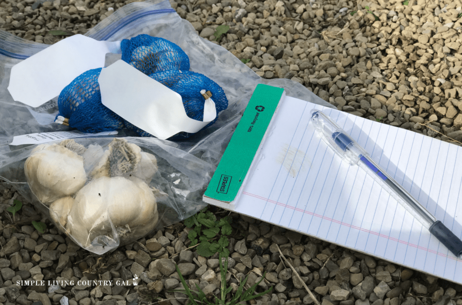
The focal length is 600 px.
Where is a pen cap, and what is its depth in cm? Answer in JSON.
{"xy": [337, 137], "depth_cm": 41.6}
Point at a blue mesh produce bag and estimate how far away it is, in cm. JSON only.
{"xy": [151, 64], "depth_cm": 46.4}
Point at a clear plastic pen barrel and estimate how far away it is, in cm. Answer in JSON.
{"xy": [367, 165], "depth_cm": 40.4}
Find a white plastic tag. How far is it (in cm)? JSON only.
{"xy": [148, 101], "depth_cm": 41.8}
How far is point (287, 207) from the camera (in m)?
0.398
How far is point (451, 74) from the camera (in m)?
0.493
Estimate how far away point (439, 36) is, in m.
0.517
